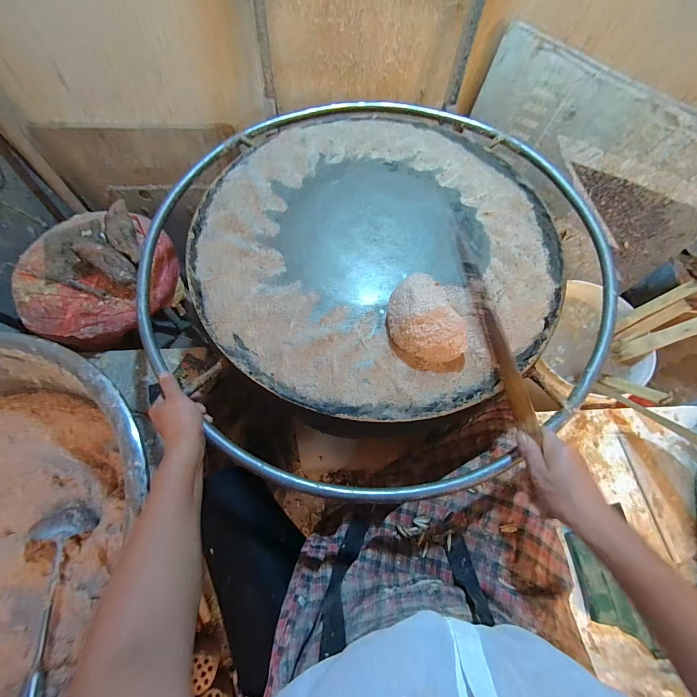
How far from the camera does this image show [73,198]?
945 millimetres

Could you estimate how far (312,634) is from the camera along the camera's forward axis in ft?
1.364

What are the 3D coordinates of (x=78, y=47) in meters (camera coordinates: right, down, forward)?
(-0.597, -0.665, 0.705)

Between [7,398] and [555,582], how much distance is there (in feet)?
3.113

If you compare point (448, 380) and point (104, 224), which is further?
point (104, 224)

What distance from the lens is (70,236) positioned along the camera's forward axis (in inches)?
27.12

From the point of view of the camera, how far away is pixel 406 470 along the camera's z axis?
62.6cm

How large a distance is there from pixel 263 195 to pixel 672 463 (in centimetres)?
91.9

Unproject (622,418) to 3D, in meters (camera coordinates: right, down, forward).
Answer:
(0.558, 0.143, 0.649)

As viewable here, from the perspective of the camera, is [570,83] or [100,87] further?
[100,87]

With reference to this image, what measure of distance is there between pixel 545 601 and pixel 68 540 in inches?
27.69

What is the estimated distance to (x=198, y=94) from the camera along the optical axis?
79.9 cm

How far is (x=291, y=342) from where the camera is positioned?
0.476 m

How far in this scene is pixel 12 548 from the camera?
0.516 m

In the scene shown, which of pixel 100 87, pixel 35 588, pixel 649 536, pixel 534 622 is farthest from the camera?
pixel 100 87

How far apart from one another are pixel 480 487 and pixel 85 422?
0.713m

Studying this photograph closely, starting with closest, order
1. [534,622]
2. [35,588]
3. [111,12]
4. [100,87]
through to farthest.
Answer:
[534,622]
[35,588]
[111,12]
[100,87]

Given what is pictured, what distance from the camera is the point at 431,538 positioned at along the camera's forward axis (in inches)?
19.09

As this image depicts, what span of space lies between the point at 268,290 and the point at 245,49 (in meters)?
0.642

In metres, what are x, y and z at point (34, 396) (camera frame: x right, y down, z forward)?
(-0.579, 0.089, 0.587)

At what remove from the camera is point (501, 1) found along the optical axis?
0.687 metres

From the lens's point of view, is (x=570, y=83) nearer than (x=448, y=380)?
No

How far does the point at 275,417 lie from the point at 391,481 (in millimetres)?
661
